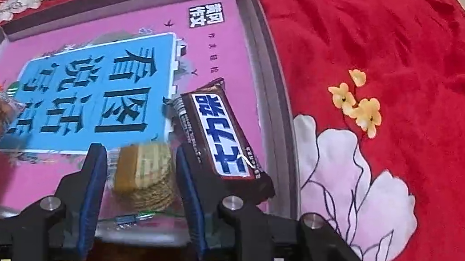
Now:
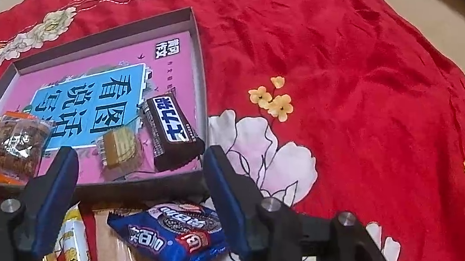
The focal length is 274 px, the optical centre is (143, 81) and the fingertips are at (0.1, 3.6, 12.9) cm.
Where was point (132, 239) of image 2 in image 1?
out of view
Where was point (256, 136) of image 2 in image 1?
[343, 160]
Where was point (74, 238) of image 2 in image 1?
out of view
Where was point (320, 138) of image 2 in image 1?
[415, 166]
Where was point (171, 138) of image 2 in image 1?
[223, 170]
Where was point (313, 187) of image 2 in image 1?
[410, 239]
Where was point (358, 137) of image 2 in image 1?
[452, 166]
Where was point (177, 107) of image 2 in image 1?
[231, 114]
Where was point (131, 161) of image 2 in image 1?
[157, 190]
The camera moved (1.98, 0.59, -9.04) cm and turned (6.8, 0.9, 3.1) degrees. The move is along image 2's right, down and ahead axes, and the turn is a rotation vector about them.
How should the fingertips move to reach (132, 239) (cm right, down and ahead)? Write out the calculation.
Same point in image 1: out of view, so can't triangulate
Estimated depth ≈ 14.9 cm
Right of the camera ≈ -0.6 cm
Down from the camera ≈ 9.8 cm
From the fingertips = (right, down, depth) - fingertips = (-0.6, 9.8, 14.9) - (0.1, 3.6, 12.9) = (-0.7, 6.2, 2.0) cm
Between the fingers? no
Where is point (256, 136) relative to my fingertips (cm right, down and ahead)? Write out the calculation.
Same point in image 1: (343, 160)
Lens distortion: too large to triangulate
Estimated depth ≈ 20.2 cm
Right of the camera ≈ 9.1 cm
Down from the camera ≈ 4.4 cm
From the fingertips = (right, down, depth) - fingertips = (9.1, 4.4, 20.2) - (0.1, 3.6, 12.9) = (9.0, 0.8, 7.3) cm
Between the fingers? no
